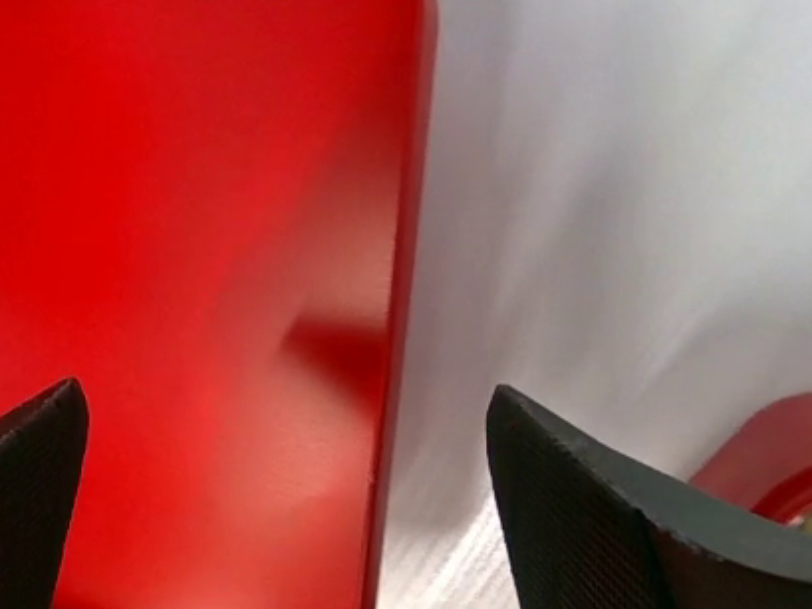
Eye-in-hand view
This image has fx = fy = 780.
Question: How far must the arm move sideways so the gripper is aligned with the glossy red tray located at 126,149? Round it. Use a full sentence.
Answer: For the fingers to line up with the glossy red tray located at 126,149, the hand should shift 4 centimetres to the left.

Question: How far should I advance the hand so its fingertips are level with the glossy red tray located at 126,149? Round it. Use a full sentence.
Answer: Depth-wise, along the approach, the glossy red tray located at 126,149 lies in front of the fingers by 8 centimetres.

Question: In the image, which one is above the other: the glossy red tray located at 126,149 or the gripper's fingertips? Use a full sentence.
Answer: In the image, the glossy red tray located at 126,149 is above the gripper's fingertips.

